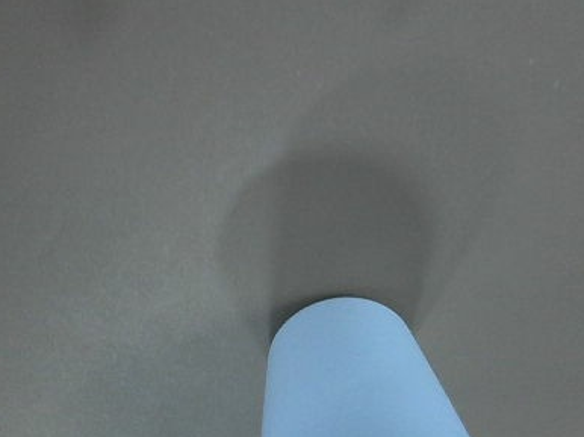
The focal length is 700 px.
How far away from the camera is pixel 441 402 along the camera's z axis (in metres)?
0.23

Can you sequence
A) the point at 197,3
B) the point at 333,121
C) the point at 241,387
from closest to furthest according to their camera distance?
the point at 197,3
the point at 333,121
the point at 241,387

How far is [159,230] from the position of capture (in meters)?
0.24

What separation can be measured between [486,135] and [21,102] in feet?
0.49

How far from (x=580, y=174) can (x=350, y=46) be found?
9.9 centimetres

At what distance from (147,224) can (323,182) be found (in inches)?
2.45

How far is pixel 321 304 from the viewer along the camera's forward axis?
26.4 cm

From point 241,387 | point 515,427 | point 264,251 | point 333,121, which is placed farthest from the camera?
point 515,427

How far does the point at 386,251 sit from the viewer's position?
0.26m

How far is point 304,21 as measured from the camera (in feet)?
0.69

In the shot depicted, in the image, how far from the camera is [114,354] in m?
0.27

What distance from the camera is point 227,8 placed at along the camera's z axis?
205mm

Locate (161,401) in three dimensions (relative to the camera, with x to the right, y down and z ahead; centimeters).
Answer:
(-5.3, 7.5, 29.0)

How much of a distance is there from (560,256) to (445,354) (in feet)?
0.20

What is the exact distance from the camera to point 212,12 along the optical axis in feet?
0.68

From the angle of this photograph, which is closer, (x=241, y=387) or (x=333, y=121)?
(x=333, y=121)

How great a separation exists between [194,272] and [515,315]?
0.426 ft

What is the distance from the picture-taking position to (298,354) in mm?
244

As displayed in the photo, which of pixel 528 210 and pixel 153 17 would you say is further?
pixel 528 210

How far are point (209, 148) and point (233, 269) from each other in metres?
0.05

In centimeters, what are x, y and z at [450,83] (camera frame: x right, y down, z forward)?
(5.1, -4.3, 22.6)

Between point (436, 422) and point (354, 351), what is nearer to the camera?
point (436, 422)

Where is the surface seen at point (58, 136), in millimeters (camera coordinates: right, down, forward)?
(-74, -26, 222)
